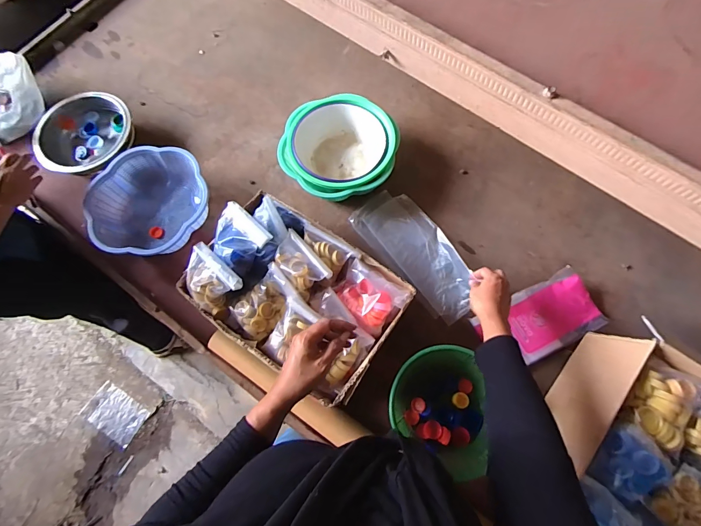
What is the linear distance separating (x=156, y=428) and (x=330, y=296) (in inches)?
44.65

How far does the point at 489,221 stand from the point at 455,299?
0.649 feet

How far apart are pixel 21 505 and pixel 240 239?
4.676 ft

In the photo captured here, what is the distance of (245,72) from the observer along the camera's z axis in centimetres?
96.6

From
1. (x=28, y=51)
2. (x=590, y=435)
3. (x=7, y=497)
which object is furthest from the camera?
(x=7, y=497)

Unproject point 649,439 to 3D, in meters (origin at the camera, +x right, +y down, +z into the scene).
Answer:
(0.459, 0.271, 0.551)

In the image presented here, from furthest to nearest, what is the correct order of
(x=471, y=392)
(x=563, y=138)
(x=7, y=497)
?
(x=7, y=497)
(x=471, y=392)
(x=563, y=138)

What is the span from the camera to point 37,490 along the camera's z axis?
4.154 ft

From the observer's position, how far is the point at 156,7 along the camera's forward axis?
104.8 cm

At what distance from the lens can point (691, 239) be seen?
40.1 centimetres

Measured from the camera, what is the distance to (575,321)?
71.7 cm

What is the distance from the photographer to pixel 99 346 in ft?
4.703

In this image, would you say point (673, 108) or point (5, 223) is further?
point (5, 223)

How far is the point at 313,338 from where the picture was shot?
487 millimetres

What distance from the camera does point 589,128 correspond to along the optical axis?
382mm

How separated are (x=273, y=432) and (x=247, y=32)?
3.364 feet

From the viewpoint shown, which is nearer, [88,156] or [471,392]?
[471,392]

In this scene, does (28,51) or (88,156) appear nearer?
(88,156)

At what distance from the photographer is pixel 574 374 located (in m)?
0.659

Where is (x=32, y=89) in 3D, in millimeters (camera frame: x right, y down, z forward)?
(-785, -429, 885)

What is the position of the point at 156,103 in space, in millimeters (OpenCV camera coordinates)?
(-508, -418, 940)

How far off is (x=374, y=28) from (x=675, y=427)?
748mm

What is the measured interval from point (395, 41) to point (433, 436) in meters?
0.643
